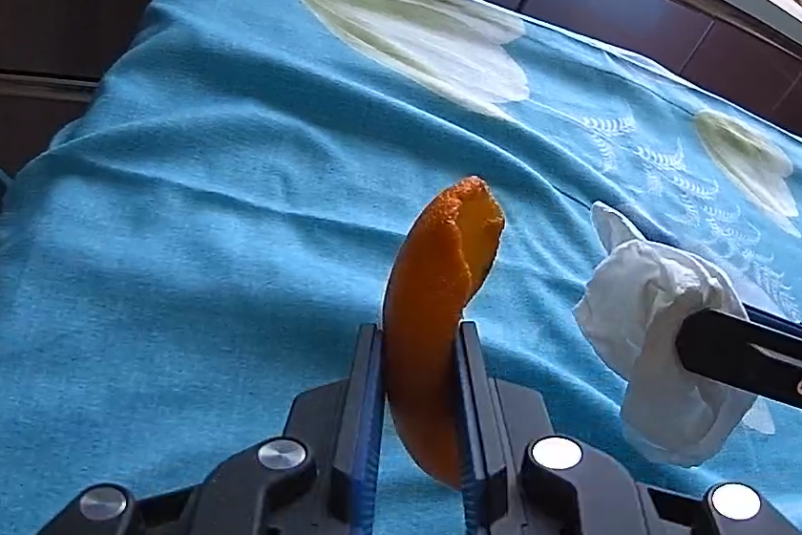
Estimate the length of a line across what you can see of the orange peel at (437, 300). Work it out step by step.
True size ≈ 6.1 cm
Endpoints: (411, 457), (457, 182)
Size in the image = sqrt((457 - 411)^2 + (457 - 182)^2) = 279 px
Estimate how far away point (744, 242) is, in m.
0.357
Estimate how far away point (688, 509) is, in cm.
7.3
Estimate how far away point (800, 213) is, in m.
0.438
